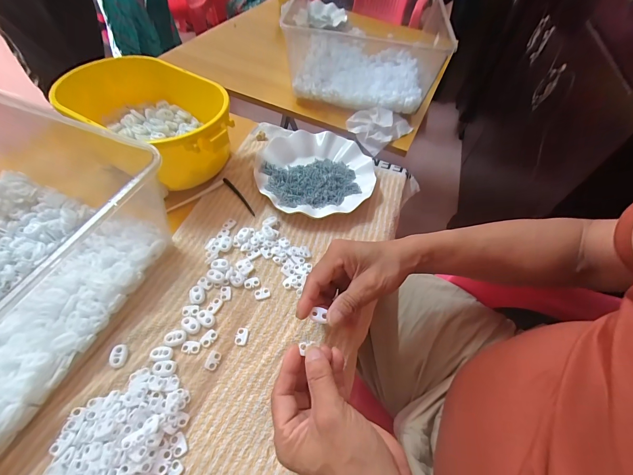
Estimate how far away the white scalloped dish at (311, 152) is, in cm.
47.5
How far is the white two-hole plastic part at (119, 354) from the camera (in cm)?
30.7
